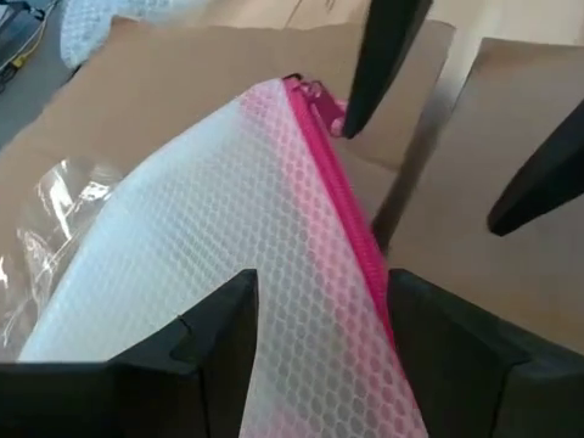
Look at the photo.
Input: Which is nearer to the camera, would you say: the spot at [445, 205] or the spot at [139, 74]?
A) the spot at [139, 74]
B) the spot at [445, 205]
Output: B)
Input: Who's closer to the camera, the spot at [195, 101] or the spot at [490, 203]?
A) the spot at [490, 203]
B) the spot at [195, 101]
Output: A)
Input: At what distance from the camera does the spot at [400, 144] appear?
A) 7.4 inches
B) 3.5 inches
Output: A)
